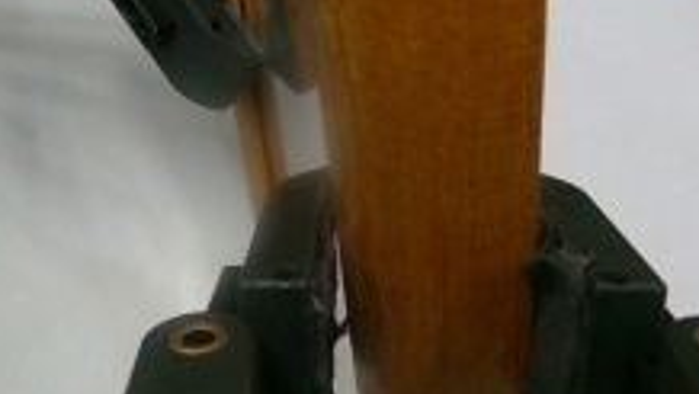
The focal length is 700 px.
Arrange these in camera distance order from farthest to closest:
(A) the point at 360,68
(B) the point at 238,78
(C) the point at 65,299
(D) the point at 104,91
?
(D) the point at 104,91
(C) the point at 65,299
(B) the point at 238,78
(A) the point at 360,68

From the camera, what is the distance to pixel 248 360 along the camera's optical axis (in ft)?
0.220

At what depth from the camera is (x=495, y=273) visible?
81 millimetres

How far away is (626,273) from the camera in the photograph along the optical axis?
0.074 m

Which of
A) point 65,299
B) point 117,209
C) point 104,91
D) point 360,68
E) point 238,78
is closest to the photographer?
point 360,68

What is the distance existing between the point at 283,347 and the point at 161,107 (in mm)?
253

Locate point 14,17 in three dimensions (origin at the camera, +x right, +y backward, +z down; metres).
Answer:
(-0.162, -0.336, -0.087)

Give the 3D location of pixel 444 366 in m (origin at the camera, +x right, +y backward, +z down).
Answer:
(0.012, -0.086, 0.021)

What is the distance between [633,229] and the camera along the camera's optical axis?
0.297 metres

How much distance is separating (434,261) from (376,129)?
0.017 m

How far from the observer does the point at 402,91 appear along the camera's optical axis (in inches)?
2.79

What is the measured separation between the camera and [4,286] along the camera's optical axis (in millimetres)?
243

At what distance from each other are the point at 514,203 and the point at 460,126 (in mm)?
12

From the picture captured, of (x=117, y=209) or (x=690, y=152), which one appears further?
(x=690, y=152)

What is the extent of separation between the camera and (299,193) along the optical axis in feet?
0.319

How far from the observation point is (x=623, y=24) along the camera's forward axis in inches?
15.64

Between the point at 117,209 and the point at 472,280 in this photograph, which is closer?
the point at 472,280

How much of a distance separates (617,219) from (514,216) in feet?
0.792

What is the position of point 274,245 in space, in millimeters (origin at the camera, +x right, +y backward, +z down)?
(-9, -82, 6)

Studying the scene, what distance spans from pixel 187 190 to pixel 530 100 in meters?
0.223

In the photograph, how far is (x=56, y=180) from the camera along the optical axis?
27.5cm

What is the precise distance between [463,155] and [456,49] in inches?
0.45
